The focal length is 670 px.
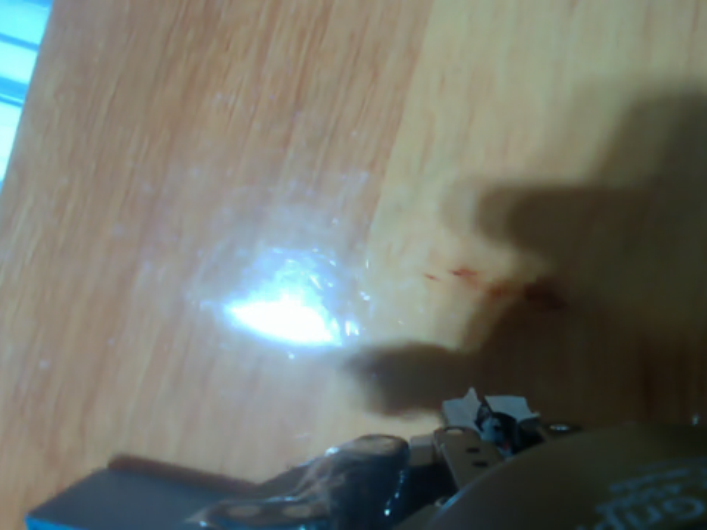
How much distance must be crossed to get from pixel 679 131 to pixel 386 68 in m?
0.132

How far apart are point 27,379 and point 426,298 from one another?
7.18 inches

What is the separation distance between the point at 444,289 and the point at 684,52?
5.84 inches

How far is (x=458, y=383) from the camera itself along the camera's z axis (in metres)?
0.296

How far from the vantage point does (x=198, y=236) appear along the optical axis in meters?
0.301

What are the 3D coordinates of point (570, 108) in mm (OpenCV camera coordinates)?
(96, -69, 294)

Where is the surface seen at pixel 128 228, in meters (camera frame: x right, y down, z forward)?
(-0.100, -0.016, 0.302)

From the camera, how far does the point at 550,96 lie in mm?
295

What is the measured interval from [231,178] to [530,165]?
0.133 metres

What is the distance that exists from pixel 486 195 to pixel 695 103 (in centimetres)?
10.0

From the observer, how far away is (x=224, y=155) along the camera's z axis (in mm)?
300

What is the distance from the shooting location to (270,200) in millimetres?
299

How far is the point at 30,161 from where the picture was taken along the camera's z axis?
0.995 ft

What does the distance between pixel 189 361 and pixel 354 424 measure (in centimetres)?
7.9

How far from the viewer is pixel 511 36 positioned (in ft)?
0.969

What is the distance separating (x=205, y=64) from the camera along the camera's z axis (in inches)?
11.83

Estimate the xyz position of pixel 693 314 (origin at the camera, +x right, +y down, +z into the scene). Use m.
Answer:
(0.150, 0.022, 0.292)

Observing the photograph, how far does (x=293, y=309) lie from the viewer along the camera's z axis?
0.981ft
